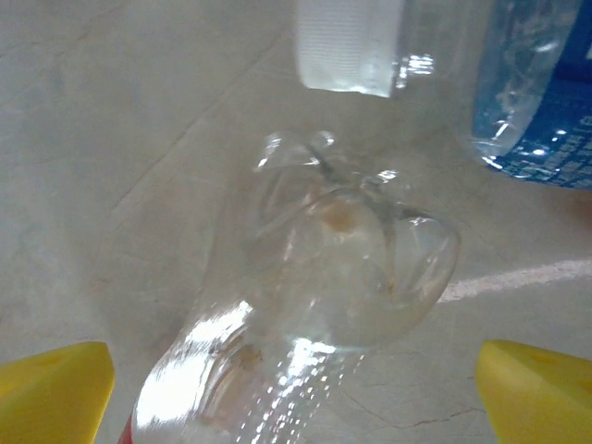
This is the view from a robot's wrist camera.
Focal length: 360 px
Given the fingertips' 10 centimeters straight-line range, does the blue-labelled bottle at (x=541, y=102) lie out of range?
nope
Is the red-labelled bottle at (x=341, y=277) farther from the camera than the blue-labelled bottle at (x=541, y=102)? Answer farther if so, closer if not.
farther
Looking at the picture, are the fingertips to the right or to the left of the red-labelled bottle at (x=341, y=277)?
left
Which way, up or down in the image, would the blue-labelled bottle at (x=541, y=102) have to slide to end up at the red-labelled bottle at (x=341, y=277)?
down
